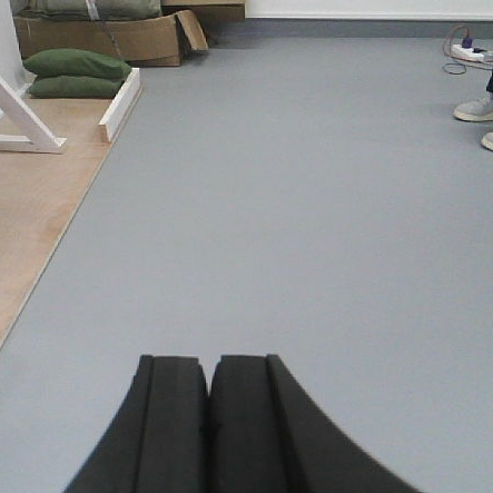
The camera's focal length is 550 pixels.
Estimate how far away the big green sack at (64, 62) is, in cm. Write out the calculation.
True size ≈ 47.2 cm
Edge pixels: (23, 61), (128, 65)
Size in the image = √((128 − 23)² + (65 − 61)²) = 105 px
Depth = focal length × true size / size in the image = 550 × 47.2 / 105 = 247.2 cm
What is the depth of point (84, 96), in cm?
255.1
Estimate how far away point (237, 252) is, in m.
1.617
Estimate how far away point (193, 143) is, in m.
2.204
